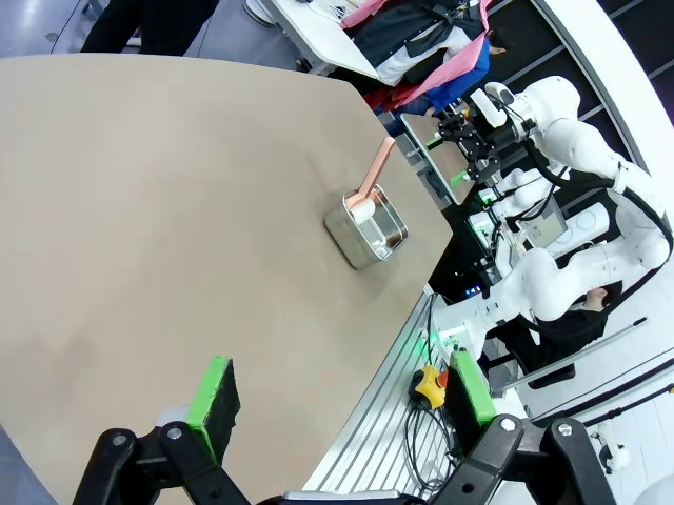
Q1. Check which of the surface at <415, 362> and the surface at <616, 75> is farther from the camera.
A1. the surface at <616, 75>

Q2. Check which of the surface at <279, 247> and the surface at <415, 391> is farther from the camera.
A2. the surface at <415, 391>

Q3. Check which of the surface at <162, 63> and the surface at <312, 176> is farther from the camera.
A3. the surface at <312, 176>

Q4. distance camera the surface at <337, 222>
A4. 60.2 cm

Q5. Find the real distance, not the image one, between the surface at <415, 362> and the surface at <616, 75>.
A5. 453.5 cm

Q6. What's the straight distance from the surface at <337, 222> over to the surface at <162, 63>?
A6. 38.0 cm

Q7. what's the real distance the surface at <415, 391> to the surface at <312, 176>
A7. 53.0 cm

